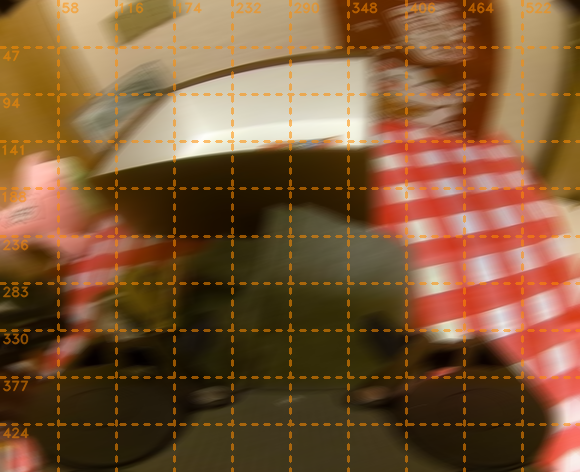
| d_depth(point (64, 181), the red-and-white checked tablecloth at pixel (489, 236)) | 9.2 centimetres. |
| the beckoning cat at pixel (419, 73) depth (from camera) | 26.6 centimetres. |
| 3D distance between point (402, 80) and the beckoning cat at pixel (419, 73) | 2.9 centimetres. |
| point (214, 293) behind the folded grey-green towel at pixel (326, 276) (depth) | 3.6 centimetres. |
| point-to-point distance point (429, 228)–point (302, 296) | 15.9 centimetres. |
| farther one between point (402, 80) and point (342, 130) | Point (342, 130). |
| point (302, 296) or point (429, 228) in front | Point (302, 296). |
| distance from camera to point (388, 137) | 33.8 centimetres. |
